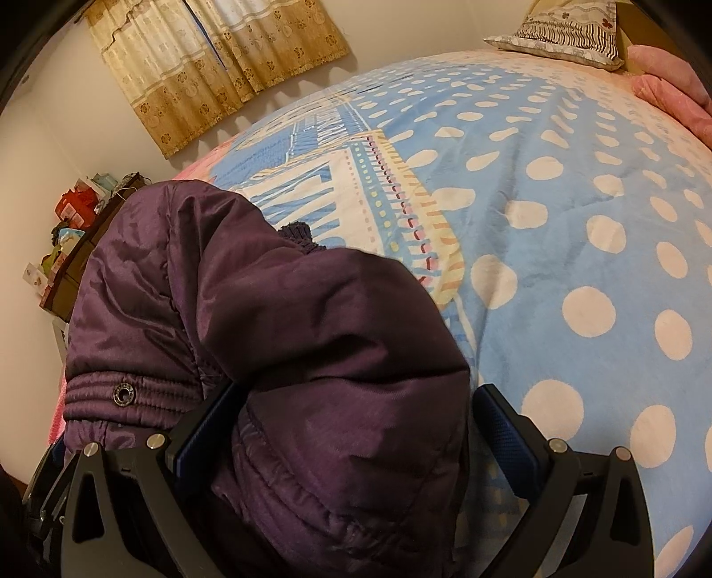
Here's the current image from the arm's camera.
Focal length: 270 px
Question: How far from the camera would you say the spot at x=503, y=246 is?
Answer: 12.5 cm

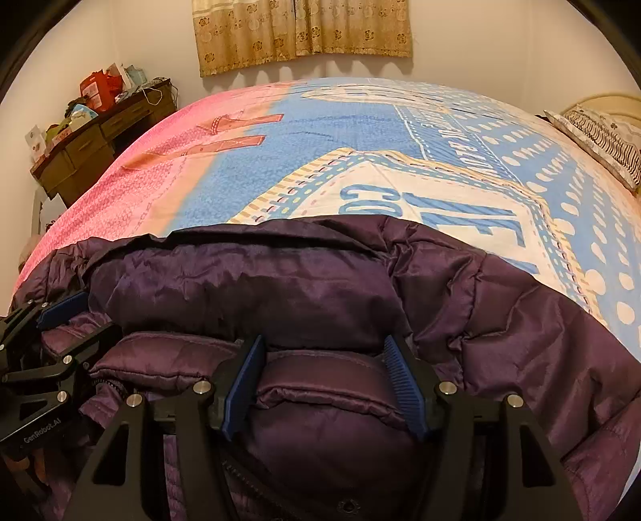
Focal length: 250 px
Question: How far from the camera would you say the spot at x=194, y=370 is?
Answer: 9.1 cm

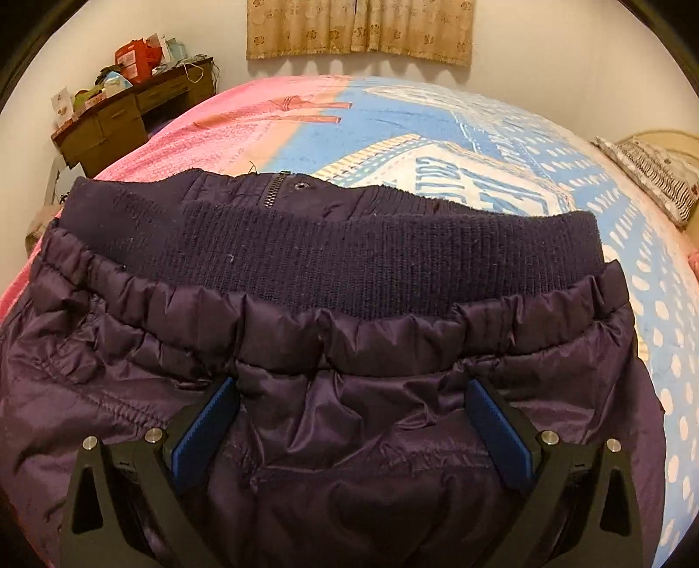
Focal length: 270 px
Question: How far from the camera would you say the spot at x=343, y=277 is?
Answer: 10.6 cm

